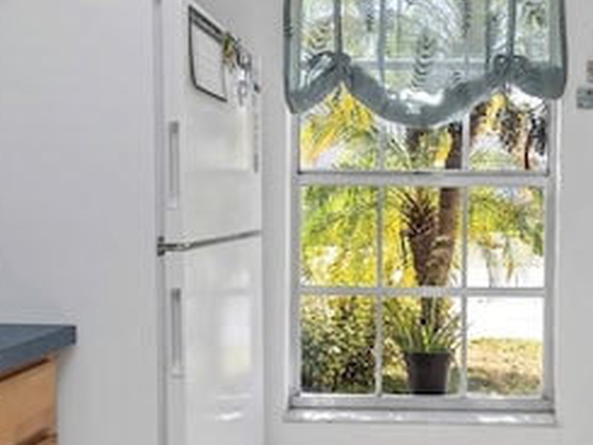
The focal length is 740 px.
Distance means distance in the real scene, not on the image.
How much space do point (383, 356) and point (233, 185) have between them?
899 millimetres

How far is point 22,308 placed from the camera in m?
1.76

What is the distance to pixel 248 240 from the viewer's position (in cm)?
218

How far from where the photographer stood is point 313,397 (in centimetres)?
256

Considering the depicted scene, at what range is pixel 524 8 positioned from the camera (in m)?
2.22

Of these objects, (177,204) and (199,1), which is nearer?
(177,204)

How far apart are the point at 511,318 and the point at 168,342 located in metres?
1.27

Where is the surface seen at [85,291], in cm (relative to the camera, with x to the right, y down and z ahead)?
(-44, 15, 172)

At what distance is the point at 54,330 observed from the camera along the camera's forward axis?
5.51ft

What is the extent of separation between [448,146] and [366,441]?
1.01m

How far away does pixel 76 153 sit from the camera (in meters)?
1.70

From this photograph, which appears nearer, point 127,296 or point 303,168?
point 127,296

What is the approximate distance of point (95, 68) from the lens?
1677 millimetres

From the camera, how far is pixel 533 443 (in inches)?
92.2

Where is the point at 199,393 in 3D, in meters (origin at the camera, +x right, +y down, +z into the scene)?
(-0.20, 0.38, 1.77)

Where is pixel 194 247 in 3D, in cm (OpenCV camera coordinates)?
(-21, 5, 172)

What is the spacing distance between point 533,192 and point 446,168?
308 millimetres

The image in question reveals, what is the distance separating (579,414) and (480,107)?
41.9 inches

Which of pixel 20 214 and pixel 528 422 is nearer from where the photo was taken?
pixel 20 214

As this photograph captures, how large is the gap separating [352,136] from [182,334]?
108cm

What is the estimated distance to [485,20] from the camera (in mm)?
2234
